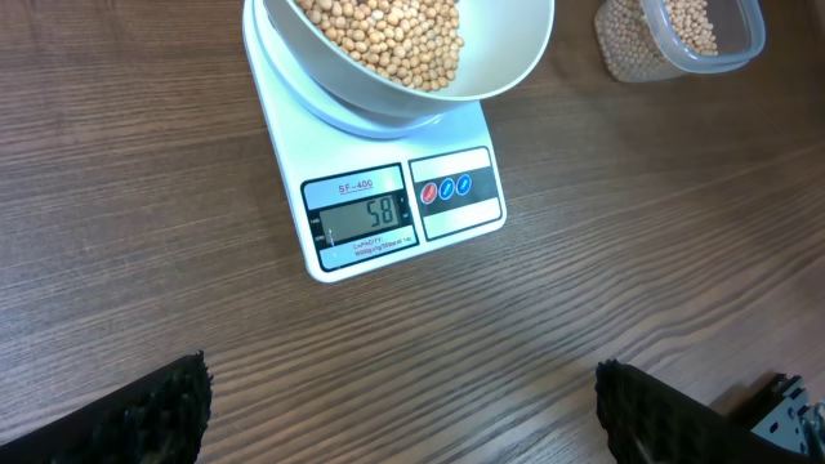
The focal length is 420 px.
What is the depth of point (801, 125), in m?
0.565
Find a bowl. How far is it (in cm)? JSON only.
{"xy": [505, 27], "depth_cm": 25.9}
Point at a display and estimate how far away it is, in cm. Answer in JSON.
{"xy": [368, 217], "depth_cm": 26.1}
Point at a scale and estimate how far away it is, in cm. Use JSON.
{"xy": [393, 182], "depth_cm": 26.9}
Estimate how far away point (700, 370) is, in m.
0.404
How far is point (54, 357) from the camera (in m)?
0.201
